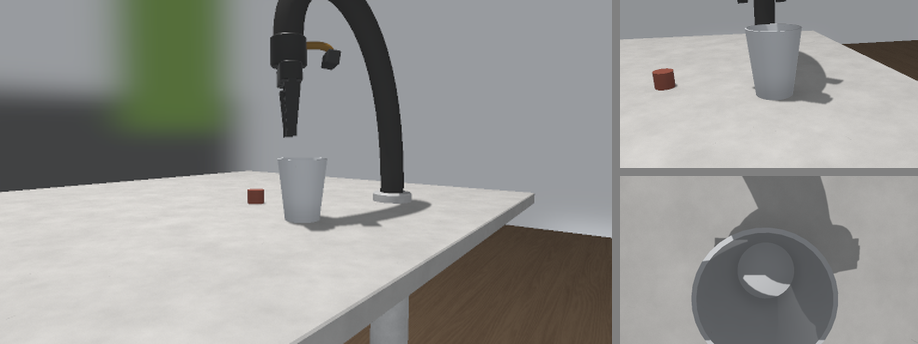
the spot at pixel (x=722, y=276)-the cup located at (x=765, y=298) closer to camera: The spot at pixel (x=722, y=276)
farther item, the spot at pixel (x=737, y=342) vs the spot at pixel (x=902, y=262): The spot at pixel (x=902, y=262)
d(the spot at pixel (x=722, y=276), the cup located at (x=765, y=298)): 7.1 centimeters
